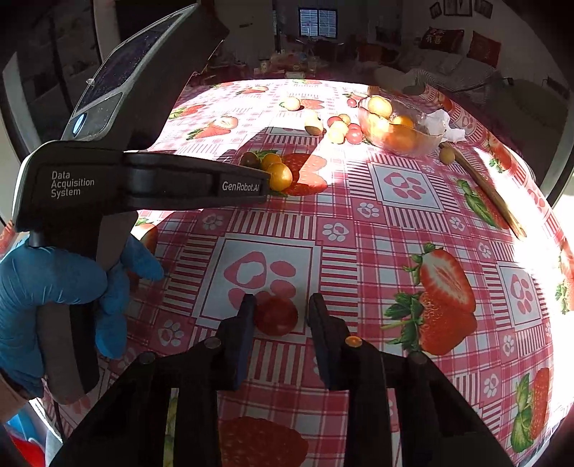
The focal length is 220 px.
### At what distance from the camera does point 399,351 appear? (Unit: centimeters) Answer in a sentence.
The camera is separated from point 399,351 by 10.5 cm.

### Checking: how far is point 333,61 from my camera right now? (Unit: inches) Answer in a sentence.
From the viewpoint of this photo, point 333,61 is 60.9 in away.

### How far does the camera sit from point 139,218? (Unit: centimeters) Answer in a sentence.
Relative to the camera, point 139,218 sits at a depth of 17.9 cm.

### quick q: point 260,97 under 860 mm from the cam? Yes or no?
yes

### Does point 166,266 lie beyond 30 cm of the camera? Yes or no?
no

